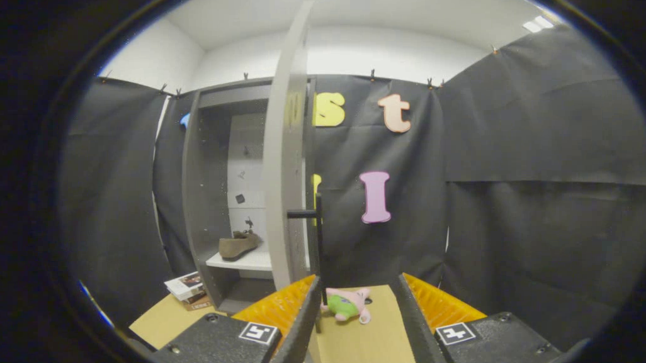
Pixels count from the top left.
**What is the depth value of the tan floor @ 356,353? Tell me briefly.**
40.3 centimeters or so.

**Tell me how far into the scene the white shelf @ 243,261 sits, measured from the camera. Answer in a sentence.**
The depth is 58.3 centimeters.

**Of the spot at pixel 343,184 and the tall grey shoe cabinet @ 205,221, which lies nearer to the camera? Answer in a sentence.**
The tall grey shoe cabinet @ 205,221 is the nearer one.

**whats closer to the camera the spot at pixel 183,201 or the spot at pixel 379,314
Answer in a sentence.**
Pretty sure it's the spot at pixel 183,201.

